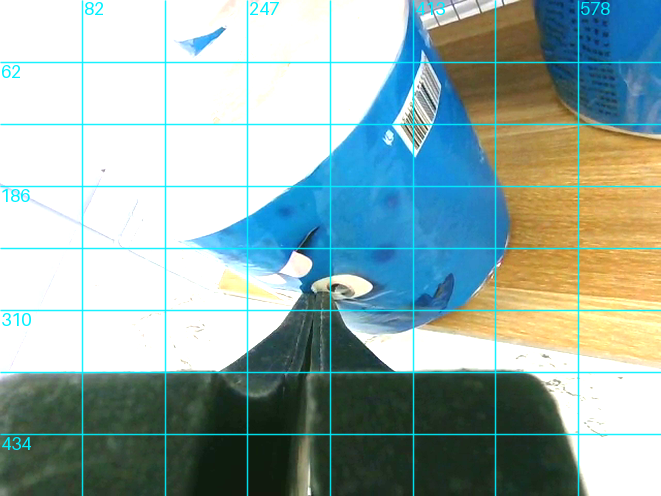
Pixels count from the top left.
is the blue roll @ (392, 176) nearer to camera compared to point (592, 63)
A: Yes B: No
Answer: A
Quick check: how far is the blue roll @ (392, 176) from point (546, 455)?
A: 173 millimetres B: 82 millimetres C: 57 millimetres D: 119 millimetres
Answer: B
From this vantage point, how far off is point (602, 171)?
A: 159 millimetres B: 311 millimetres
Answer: A
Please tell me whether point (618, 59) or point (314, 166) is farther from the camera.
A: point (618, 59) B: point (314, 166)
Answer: A
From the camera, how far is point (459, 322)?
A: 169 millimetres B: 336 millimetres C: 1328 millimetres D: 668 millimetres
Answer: A
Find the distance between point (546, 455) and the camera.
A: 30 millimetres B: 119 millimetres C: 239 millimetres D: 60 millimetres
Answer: A
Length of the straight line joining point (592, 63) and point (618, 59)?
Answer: 10 millimetres
